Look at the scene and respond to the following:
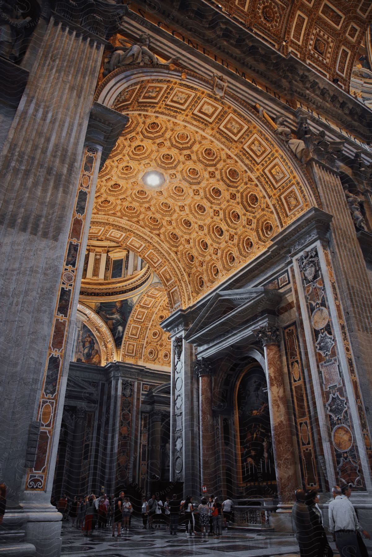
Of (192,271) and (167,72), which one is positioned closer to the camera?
(167,72)

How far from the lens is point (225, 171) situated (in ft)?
38.0

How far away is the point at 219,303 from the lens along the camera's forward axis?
11.5 meters

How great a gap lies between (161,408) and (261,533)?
10202 millimetres

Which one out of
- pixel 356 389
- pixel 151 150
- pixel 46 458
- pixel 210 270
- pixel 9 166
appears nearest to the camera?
pixel 46 458

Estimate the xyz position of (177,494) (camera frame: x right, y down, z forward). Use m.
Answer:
(-0.23, 5.71, 10.68)

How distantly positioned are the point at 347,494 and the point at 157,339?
15.7 metres

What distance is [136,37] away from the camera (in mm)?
8883

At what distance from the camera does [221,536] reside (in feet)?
25.0

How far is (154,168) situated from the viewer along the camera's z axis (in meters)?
12.0

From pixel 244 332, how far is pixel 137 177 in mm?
5667

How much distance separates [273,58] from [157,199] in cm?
523

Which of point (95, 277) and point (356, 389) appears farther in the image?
point (95, 277)

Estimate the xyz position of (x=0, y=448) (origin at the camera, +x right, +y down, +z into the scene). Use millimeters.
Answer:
(-1909, 1750, 4152)

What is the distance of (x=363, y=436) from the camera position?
7125 mm

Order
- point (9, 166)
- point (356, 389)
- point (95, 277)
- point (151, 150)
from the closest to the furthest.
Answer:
point (9, 166) < point (356, 389) < point (151, 150) < point (95, 277)

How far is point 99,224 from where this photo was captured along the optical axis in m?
14.3

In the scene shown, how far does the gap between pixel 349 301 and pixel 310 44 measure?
8425mm

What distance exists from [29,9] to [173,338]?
1029 cm

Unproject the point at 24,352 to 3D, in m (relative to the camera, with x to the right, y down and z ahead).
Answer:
(-1.86, 0.86, 4.65)

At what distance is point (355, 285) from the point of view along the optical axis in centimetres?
878

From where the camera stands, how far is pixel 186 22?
9.83 meters

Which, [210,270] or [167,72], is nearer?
[167,72]
